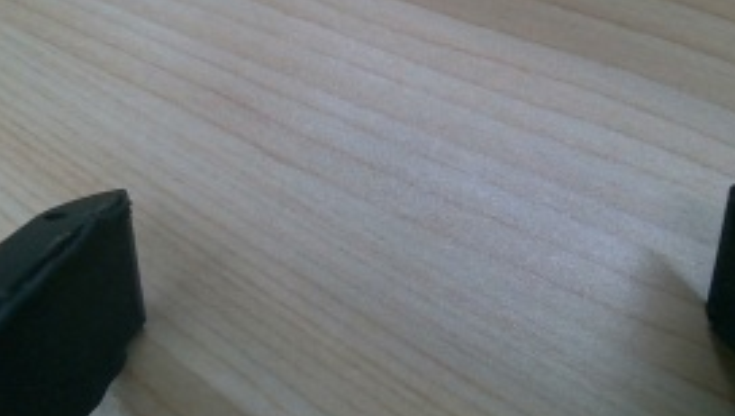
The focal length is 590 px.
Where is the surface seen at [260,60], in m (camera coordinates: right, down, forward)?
(-0.022, -0.030, 0.117)

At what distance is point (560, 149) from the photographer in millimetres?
109

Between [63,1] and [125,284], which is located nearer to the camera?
[125,284]

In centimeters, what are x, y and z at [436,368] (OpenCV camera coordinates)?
(1.1, 2.5, 9.5)

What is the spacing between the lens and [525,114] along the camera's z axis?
0.368 ft

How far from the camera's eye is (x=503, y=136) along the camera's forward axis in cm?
11.0

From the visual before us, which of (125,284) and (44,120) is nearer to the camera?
(125,284)

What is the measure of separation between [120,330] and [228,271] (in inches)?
0.95

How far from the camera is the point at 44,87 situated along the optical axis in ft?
0.38

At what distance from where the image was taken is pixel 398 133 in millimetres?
111

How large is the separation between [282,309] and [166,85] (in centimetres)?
5.1

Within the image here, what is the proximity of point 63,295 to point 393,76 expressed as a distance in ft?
0.24

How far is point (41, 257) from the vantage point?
0.213 ft

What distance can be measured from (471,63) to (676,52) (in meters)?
0.04

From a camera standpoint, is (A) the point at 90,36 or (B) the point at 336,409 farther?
(A) the point at 90,36

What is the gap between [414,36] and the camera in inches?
4.70

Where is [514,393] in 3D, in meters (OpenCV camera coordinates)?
(0.023, 0.029, 0.094)

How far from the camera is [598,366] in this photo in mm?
95

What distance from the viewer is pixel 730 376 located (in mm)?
94

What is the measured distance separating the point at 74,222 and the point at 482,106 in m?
0.07
